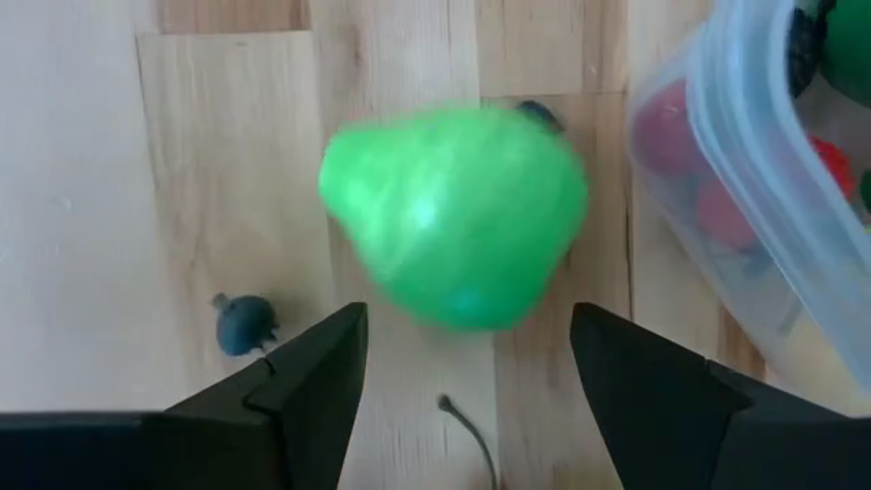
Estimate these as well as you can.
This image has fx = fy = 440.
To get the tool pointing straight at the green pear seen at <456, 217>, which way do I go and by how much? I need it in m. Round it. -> left: 0.01 m, up: 0.03 m
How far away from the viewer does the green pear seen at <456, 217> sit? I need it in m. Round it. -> roughly 0.09 m
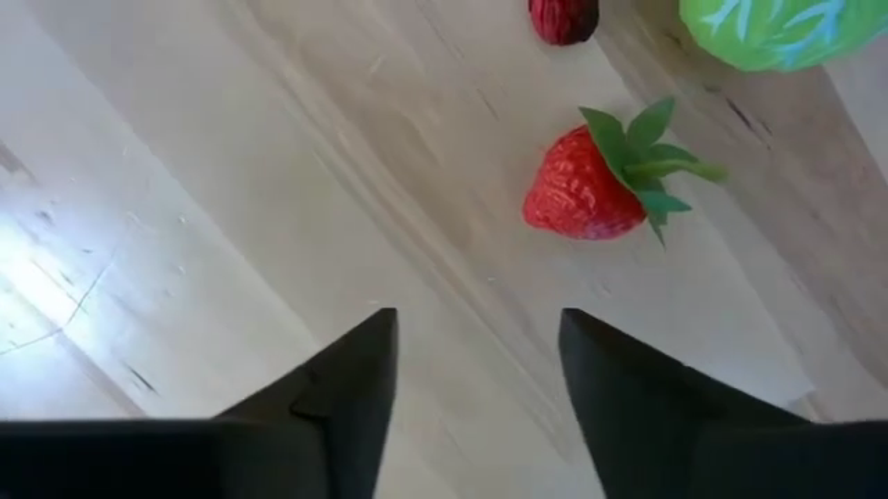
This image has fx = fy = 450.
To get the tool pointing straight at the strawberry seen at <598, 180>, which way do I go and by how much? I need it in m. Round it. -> right: 0.03 m, up: 0.03 m
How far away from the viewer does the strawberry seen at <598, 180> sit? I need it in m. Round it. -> roughly 0.11 m
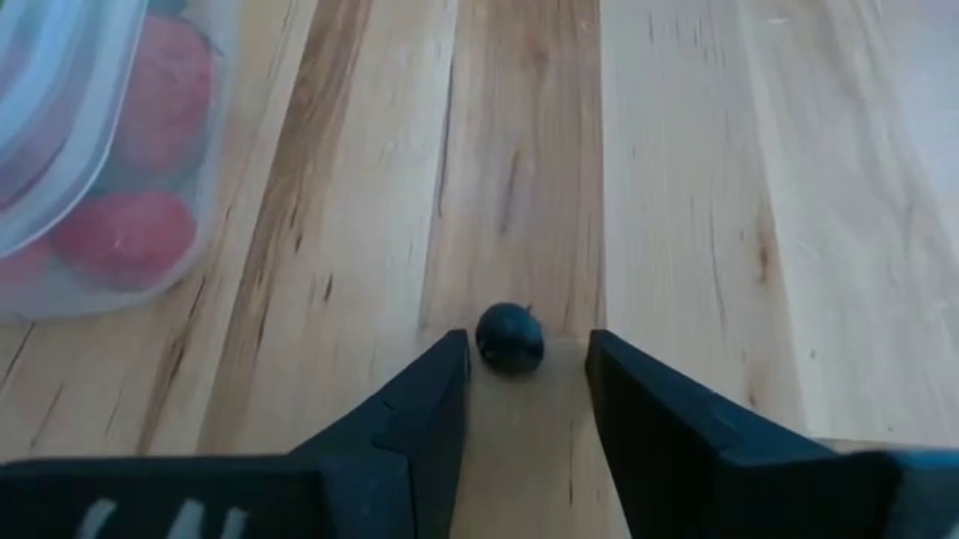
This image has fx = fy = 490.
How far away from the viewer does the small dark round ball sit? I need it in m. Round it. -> roughly 0.11 m
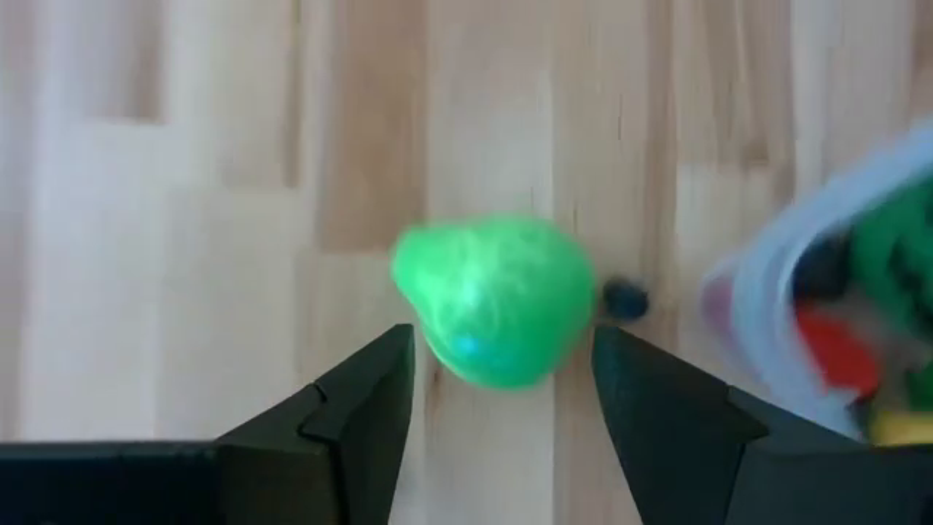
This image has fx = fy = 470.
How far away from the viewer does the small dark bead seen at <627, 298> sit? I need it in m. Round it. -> roughly 0.16 m
